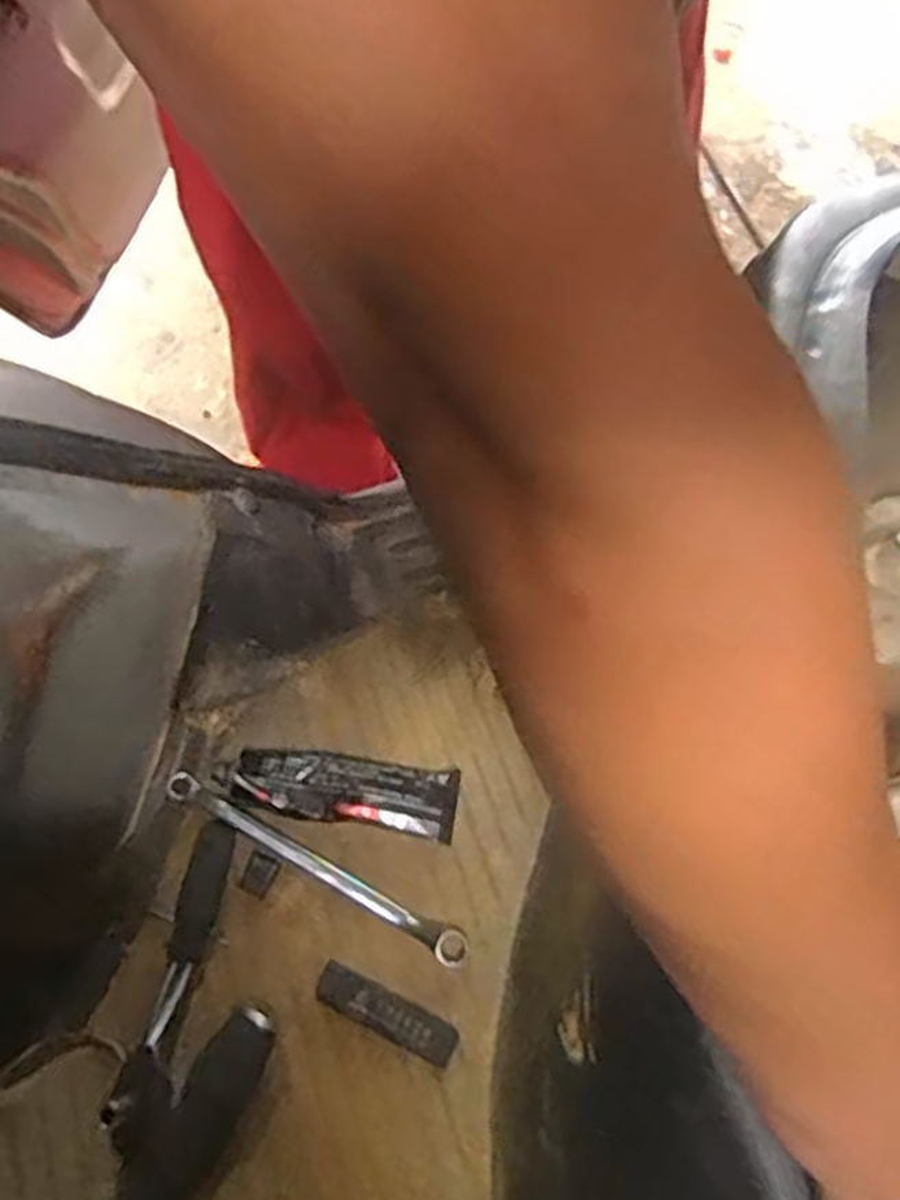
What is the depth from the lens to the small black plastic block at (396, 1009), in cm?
49.1
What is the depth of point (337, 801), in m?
0.522
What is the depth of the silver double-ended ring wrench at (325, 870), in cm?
51.8
